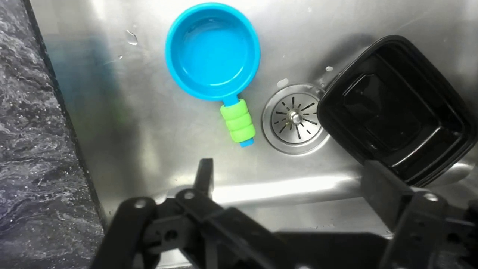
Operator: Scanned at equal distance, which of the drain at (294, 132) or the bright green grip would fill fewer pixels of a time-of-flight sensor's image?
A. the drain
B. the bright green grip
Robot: B
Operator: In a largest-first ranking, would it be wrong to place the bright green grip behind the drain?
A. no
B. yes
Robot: A
